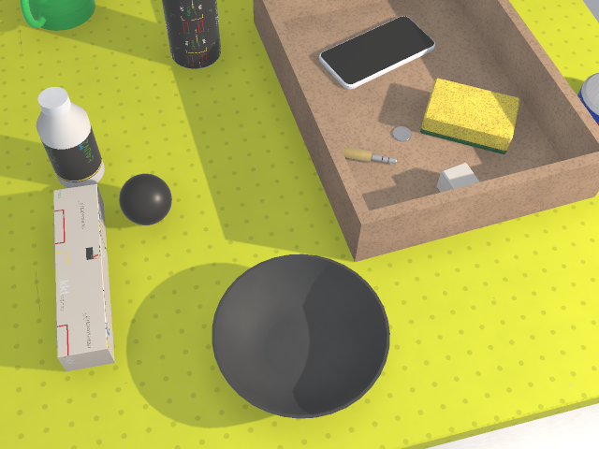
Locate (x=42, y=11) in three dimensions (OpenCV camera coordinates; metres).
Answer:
(-0.338, -0.280, 0.936)

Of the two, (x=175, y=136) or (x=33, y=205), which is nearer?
(x=33, y=205)

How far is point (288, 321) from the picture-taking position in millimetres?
731

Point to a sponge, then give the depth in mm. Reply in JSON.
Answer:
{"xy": [471, 116], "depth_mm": 849}

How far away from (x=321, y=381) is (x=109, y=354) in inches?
8.16

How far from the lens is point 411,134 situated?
2.857 feet

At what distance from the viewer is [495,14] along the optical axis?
91.8 cm

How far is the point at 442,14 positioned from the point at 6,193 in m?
0.62

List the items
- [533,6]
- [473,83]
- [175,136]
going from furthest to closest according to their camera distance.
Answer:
[533,6], [473,83], [175,136]

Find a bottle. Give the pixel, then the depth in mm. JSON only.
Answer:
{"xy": [68, 139], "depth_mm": 748}

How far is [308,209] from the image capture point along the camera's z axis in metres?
0.81

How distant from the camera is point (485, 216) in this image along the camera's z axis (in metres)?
0.79

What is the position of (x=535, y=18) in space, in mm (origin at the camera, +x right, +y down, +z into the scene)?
(332, -290, 999)

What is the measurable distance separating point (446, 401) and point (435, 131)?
0.33m

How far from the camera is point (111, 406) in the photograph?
68.2cm

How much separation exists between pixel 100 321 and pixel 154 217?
0.13m

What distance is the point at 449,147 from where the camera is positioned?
2.834 ft

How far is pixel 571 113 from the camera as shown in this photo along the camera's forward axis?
0.81 metres

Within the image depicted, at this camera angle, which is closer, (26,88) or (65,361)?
(65,361)
